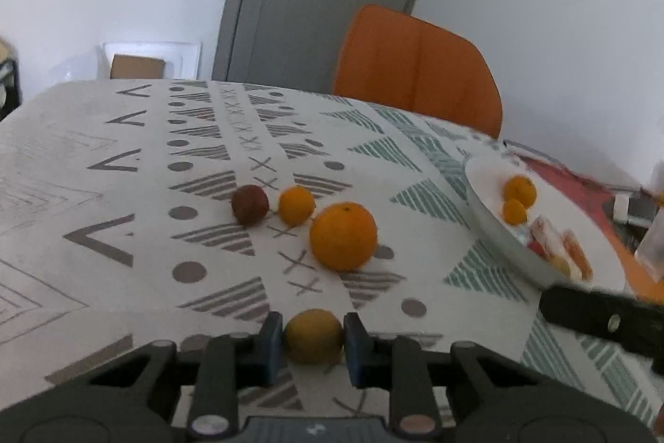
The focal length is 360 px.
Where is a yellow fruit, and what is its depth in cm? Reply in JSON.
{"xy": [343, 234], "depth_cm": 19.8}
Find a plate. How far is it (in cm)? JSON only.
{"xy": [486, 173], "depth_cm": 33.3}
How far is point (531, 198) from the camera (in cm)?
32.9
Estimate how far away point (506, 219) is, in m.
0.312
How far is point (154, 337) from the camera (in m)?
0.146
